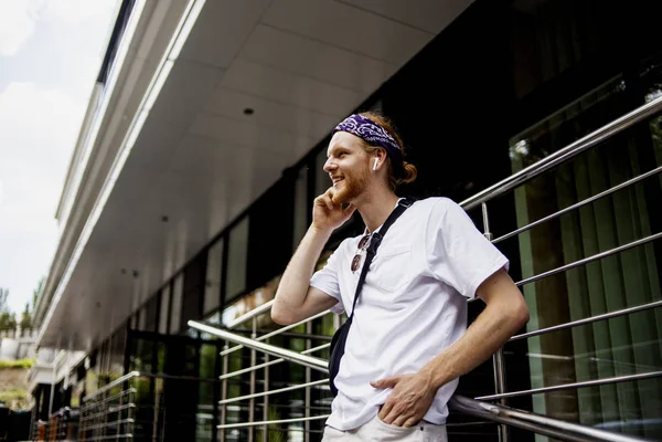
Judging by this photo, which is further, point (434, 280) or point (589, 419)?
point (589, 419)

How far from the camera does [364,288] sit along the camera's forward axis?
164 cm

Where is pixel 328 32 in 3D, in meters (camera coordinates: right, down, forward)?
(-0.02, -1.29, 4.49)

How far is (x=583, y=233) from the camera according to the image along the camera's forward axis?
3.39 m

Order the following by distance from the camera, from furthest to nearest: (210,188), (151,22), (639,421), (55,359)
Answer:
(55,359)
(210,188)
(151,22)
(639,421)

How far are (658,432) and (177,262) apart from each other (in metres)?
7.95

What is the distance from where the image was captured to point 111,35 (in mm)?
6309

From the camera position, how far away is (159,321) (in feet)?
36.1

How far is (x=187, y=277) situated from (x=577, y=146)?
335 inches

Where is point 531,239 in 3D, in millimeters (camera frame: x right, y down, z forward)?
(1112, 101, 3645)

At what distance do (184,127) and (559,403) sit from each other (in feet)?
12.6

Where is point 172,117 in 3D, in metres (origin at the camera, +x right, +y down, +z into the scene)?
(-1.33, -0.86, 5.50)

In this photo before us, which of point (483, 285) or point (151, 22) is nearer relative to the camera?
point (483, 285)

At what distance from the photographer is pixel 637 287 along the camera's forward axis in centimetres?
303

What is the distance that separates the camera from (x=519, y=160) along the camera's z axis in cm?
387

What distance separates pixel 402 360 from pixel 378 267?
0.83 ft

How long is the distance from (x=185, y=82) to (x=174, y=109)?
1.48ft

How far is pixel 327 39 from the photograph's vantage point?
456cm

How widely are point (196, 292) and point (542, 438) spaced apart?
21.6ft

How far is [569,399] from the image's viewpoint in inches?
125

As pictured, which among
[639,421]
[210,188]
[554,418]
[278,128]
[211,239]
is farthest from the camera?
[211,239]

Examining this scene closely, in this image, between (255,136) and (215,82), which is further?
(255,136)

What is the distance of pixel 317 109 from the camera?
5.51 metres
